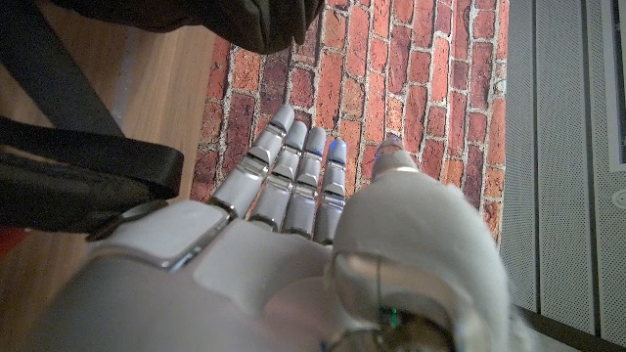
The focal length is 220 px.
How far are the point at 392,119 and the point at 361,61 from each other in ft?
0.556

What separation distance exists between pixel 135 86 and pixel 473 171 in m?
0.797

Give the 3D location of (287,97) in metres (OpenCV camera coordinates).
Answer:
(-0.075, -0.199, 0.540)

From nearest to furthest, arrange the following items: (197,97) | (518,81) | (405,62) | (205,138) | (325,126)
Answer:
(197,97) → (205,138) → (325,126) → (405,62) → (518,81)

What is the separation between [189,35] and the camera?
37.1cm

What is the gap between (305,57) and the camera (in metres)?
0.551

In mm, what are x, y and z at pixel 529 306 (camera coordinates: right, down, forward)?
(1094, 584, 1117)

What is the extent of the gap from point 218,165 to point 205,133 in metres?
0.072

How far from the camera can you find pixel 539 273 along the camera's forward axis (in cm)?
109.9

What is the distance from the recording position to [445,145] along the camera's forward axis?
645mm

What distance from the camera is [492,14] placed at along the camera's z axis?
0.667 meters

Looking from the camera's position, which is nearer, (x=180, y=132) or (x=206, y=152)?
(x=180, y=132)

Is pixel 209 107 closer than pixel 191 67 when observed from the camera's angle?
No

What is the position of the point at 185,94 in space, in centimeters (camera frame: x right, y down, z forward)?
(-23.1, -14.5, 38.0)

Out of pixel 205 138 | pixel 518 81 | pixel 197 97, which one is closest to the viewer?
pixel 197 97

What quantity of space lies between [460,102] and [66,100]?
801 millimetres

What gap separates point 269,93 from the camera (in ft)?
1.744

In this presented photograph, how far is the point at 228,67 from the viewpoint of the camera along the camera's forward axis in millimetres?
513

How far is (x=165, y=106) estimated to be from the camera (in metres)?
0.318

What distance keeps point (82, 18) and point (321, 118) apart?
0.434m

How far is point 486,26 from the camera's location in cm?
66.7

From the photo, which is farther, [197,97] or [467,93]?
[467,93]

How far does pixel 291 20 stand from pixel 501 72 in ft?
2.594
